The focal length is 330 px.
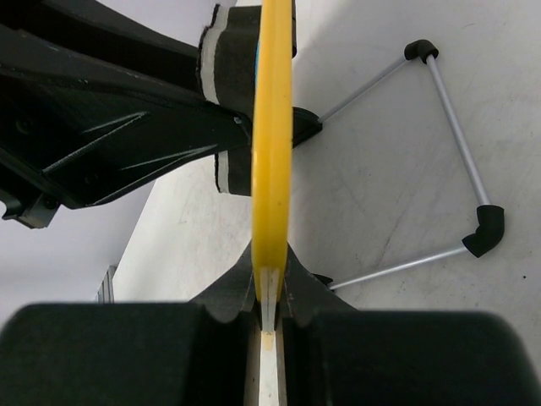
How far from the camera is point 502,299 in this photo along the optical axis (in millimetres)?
146

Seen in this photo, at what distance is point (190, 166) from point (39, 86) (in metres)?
0.456

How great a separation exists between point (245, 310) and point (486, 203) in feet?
0.486

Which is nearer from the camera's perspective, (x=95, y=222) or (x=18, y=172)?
(x=18, y=172)

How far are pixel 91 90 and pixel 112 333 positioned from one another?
0.099 metres

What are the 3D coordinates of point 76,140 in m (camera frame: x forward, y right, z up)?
(0.124, -0.074, 0.025)

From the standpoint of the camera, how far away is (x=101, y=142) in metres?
0.123

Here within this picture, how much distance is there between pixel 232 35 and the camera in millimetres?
103

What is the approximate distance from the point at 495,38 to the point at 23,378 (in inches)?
9.72

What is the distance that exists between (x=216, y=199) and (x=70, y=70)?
328 millimetres

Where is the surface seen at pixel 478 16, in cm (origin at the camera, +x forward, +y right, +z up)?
(20.2, 12.8, 11.8)

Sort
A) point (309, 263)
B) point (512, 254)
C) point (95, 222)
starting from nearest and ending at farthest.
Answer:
point (512, 254)
point (309, 263)
point (95, 222)

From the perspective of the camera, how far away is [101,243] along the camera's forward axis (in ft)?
2.487

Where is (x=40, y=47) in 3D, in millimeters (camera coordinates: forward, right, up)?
(98, -69, 48)

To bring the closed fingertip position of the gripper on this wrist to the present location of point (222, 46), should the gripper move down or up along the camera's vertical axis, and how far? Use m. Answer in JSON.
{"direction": "up", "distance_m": 0.069}

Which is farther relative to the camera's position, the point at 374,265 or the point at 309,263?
the point at 309,263

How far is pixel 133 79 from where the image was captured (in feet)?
0.352

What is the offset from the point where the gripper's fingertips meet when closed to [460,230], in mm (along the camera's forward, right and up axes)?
(21, 99, 6)

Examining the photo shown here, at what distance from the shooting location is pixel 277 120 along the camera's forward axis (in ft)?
0.204

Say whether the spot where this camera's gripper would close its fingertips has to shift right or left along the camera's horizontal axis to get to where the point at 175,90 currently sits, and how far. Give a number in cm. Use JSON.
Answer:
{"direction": "left", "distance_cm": 3.1}

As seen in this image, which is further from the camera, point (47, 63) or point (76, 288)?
point (76, 288)

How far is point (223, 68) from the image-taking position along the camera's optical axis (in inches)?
4.18

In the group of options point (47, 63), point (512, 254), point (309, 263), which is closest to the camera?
point (47, 63)

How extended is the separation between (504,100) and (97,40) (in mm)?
194

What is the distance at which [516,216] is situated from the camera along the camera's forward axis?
0.499 ft

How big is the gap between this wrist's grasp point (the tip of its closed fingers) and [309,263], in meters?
0.109

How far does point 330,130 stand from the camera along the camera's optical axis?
0.931 feet
